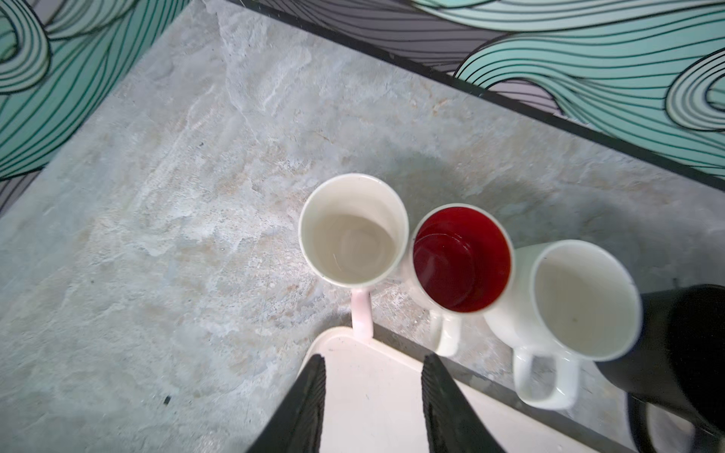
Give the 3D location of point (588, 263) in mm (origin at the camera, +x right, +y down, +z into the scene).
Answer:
(175, 31, 207)

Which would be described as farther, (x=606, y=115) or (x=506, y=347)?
(x=606, y=115)

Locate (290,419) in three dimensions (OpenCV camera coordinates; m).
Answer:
(-0.020, 0.045, 0.062)

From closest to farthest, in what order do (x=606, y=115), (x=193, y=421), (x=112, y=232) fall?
(x=193, y=421) < (x=112, y=232) < (x=606, y=115)

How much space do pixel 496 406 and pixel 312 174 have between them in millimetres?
298

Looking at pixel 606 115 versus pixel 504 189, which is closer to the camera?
pixel 504 189

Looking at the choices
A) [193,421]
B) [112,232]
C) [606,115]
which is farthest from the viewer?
[606,115]

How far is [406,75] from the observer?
35.5cm

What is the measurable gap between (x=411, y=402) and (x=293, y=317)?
0.454 ft

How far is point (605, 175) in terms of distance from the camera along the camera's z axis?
0.314m

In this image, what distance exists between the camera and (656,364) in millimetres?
169

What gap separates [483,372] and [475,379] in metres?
0.011

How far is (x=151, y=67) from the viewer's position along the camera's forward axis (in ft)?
1.172

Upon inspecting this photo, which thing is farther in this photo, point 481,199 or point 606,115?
point 606,115

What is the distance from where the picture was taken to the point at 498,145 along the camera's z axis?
325 millimetres

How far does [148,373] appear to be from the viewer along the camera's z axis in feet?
0.822

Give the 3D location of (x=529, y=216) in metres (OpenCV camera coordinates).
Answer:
(0.183, -0.007, 0.299)

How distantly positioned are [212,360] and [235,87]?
1.044 feet

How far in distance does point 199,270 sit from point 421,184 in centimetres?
26.8

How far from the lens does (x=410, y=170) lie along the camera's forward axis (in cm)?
31.5

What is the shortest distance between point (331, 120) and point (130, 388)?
342mm

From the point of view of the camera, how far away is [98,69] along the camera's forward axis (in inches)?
14.37

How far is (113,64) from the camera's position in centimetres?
37.9
